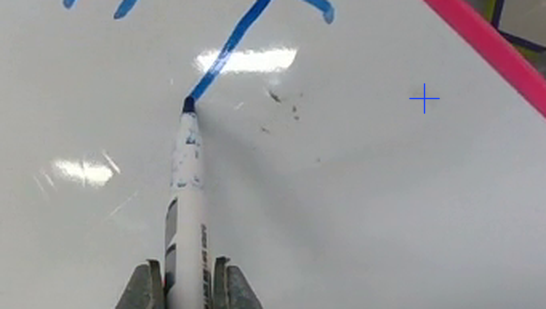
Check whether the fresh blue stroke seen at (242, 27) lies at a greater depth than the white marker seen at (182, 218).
Yes.
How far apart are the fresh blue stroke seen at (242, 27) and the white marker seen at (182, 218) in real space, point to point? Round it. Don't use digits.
Five centimetres.
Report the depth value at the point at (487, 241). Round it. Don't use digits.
Eighteen centimetres.
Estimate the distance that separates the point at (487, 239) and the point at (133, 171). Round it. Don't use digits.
Ten centimetres.
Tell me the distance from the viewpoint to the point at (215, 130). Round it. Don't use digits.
Nineteen centimetres.
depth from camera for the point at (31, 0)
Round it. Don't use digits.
Eighteen centimetres.
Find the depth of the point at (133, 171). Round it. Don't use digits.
Nineteen centimetres.
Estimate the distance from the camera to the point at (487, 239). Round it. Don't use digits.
Eighteen centimetres.
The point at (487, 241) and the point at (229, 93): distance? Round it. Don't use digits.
Eight centimetres.
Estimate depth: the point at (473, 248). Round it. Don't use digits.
Eighteen centimetres.
